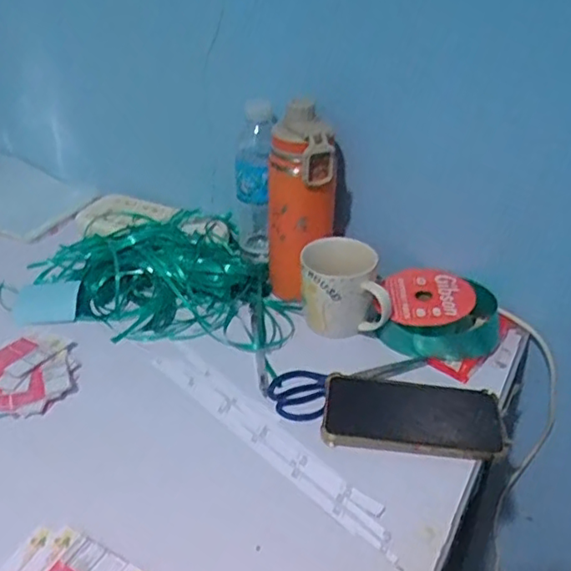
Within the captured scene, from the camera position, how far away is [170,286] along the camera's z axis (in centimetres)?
75.4

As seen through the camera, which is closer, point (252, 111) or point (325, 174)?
point (325, 174)

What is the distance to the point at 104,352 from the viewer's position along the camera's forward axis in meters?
0.677

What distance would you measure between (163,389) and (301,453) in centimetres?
16.2

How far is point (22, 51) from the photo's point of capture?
92.5 cm

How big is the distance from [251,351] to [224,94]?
1.091 ft

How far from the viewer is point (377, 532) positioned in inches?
19.44

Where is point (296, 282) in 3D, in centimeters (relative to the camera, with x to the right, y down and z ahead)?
(1.4, -0.4, 74.7)

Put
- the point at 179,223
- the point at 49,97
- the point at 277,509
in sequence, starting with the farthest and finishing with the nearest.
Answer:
1. the point at 49,97
2. the point at 179,223
3. the point at 277,509

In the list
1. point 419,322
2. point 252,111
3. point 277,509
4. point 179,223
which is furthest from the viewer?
point 179,223

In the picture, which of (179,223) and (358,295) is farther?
(179,223)

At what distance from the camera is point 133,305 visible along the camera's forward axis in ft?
2.475

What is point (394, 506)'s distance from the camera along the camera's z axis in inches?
20.17

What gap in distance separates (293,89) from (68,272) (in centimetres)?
37.3

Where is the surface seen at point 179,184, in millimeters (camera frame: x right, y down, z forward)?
(-160, -152, 923)

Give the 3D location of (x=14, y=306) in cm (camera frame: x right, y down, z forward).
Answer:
(-33.5, 2.6, 75.5)

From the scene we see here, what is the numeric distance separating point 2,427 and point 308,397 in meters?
0.301

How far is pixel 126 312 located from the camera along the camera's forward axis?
747 mm

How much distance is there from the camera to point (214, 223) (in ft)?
2.811

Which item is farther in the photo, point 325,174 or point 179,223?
point 179,223

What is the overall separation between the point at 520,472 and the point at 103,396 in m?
0.579

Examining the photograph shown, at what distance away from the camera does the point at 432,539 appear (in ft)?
1.609

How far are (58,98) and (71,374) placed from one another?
50.9 cm
